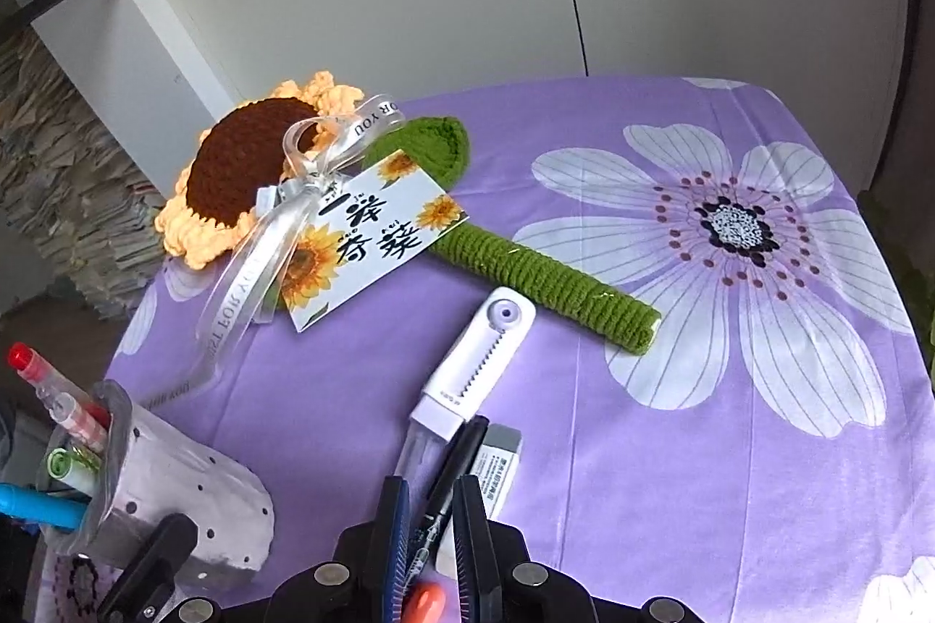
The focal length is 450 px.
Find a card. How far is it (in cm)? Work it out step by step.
Pixel: (386, 213)
Edge pixels: (281, 285), (435, 182)
Apparent size = √((435 - 281)² + (285 - 182)²) = 185 px
Real size ≈ 10.4 cm
Depth = focal length · real size / apparent size = 450 · 10.4 / 185 = 25.3 cm
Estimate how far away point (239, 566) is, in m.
0.173
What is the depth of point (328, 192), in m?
0.264
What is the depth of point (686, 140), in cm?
24.4
